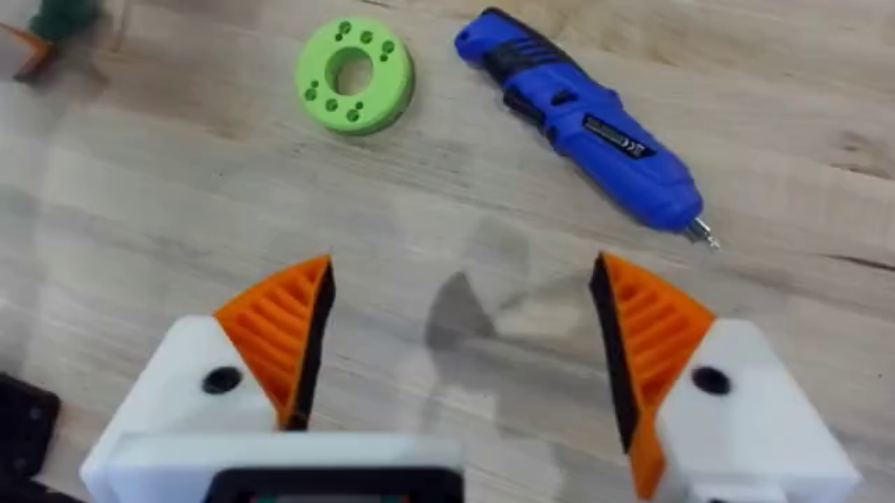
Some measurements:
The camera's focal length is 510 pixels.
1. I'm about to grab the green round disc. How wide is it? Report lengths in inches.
3.6 inches
